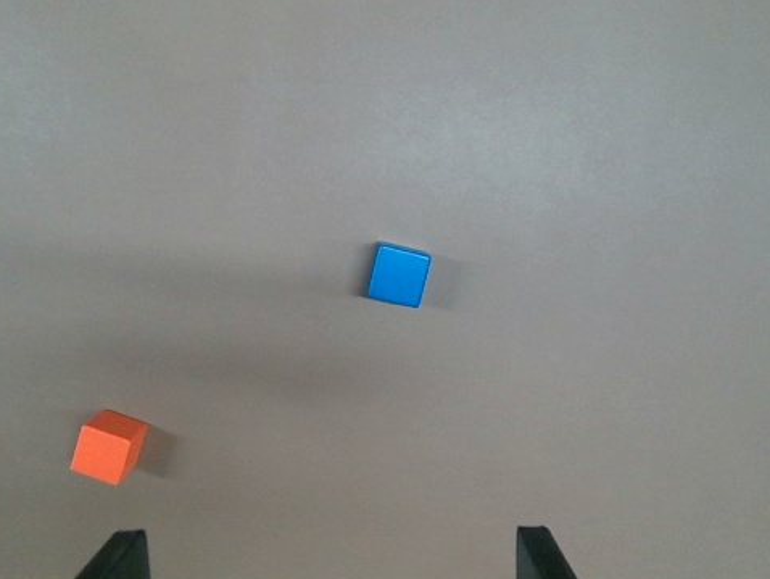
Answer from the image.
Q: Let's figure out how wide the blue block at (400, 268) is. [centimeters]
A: around 5cm
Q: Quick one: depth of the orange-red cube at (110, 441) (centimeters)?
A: around 60cm
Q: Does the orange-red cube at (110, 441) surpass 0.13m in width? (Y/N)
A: N
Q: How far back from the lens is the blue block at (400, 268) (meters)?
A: around 0.57m
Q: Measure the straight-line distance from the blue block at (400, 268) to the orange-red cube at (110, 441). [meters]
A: around 0.33m
